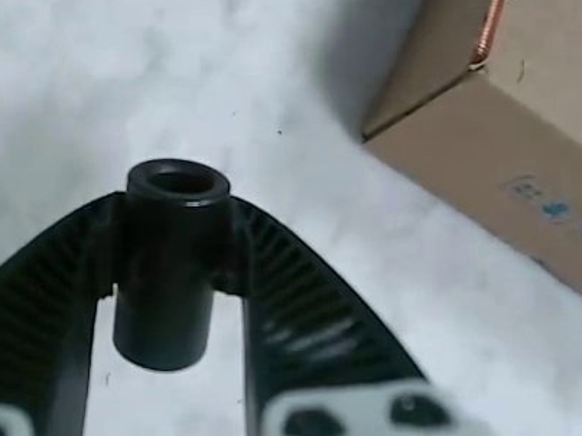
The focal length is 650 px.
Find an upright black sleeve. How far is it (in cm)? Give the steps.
Location: (174, 267)
Edge pixels: (175, 159), (175, 370)
Size in pixels = 370 - 159 = 211 px
Real size ≈ 4.1 cm
Distance = focal length × real size / size in pixels = 650 × 4.1 / 211 = 12.6 cm
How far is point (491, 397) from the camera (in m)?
0.175
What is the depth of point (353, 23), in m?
0.209
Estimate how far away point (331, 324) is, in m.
0.095
